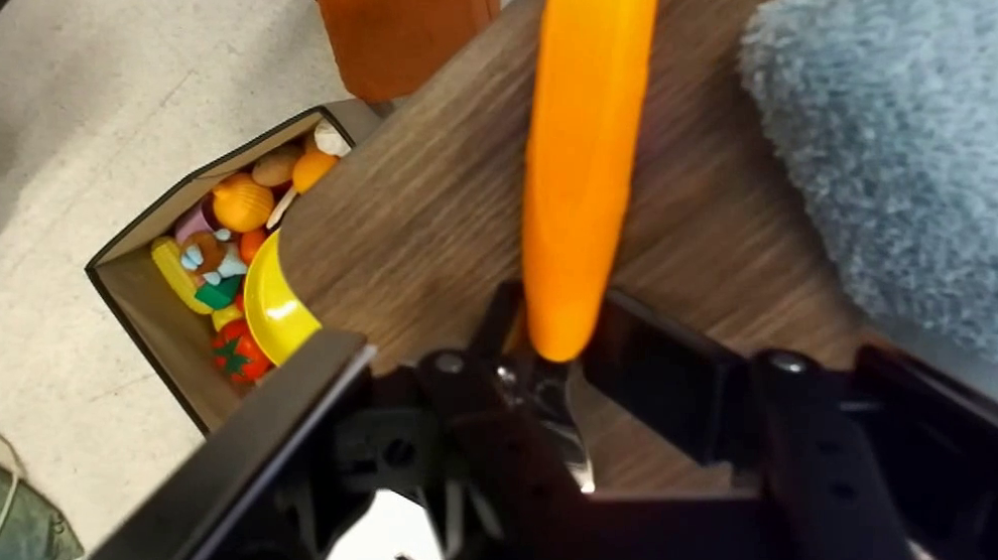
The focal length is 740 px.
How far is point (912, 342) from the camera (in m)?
0.119
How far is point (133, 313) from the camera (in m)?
0.675
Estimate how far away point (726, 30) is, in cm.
14.9
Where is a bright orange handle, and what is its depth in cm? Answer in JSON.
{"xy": [594, 113], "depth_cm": 13.7}
